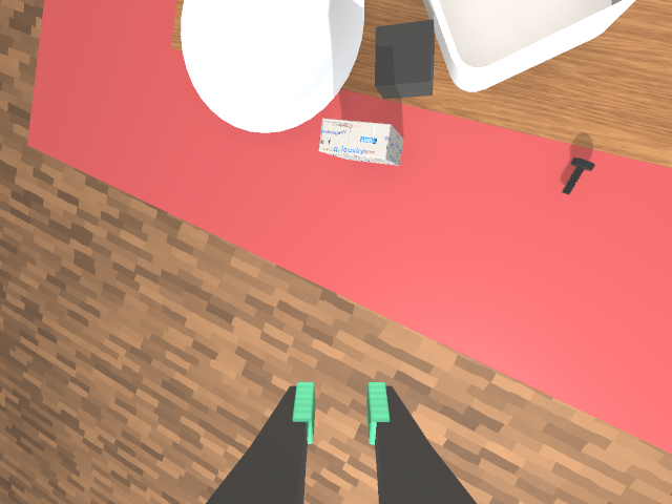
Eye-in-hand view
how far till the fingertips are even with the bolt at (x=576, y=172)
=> 25.2cm.
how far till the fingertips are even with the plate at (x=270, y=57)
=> 39.3cm.
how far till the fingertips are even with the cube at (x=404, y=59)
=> 29.6cm.
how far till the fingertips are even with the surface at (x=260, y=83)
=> 38.6cm.
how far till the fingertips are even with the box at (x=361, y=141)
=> 23.4cm.
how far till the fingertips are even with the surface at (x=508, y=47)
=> 32.1cm.
